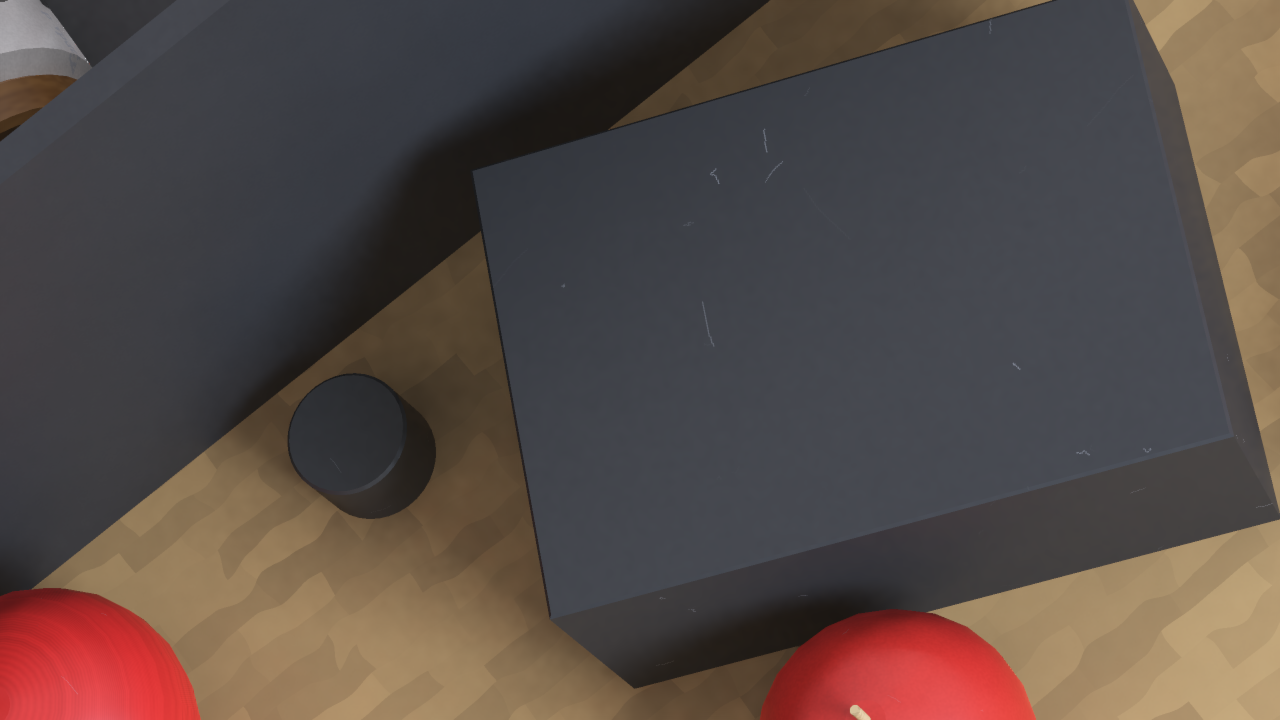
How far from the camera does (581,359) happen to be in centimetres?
106.5

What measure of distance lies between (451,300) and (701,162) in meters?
0.116

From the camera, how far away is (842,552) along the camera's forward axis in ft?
3.410

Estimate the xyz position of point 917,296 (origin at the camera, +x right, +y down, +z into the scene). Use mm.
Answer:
(67, -15, 1045)

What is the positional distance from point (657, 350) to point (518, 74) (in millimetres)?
96

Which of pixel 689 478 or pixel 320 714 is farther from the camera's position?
pixel 320 714

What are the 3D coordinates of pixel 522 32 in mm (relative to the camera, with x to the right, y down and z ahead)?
(-30, -83, 1100)

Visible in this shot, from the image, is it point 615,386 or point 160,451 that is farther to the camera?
point 160,451

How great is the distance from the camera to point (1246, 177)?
3.630 ft

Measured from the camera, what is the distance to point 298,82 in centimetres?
105.6

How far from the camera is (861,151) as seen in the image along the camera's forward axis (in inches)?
41.76

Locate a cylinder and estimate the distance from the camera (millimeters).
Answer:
(361, 446), 1129 millimeters

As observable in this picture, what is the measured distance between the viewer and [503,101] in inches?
44.11

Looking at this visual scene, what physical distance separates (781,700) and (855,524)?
4.7cm

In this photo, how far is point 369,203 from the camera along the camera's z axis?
1.120 m

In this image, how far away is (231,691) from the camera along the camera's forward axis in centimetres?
114.5

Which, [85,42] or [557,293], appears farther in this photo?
[85,42]

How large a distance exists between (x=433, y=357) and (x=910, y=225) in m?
0.165
